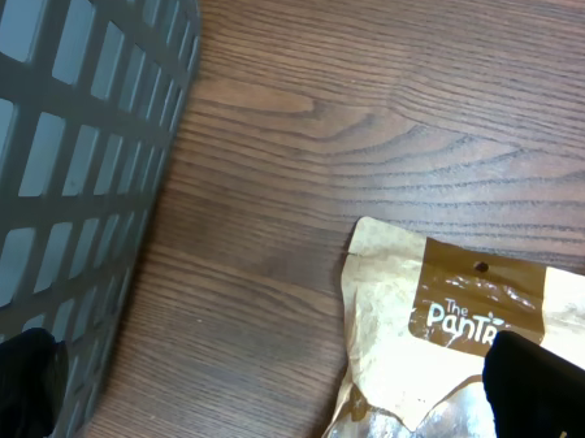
From the hand camera's perspective, the grey basket located at [21, 68] is offset from the gripper centerline by six centimetres up.
Along the gripper's pointing direction, the tan snack bag located at [434, 294] lies ahead of the fingertips by twelve centimetres.
Aligning the TCP with the grey basket located at [21, 68] requires a shift to the left.
The horizontal offset in the image from the tool tip to the tan snack bag located at [434, 294] is ten centimetres right.
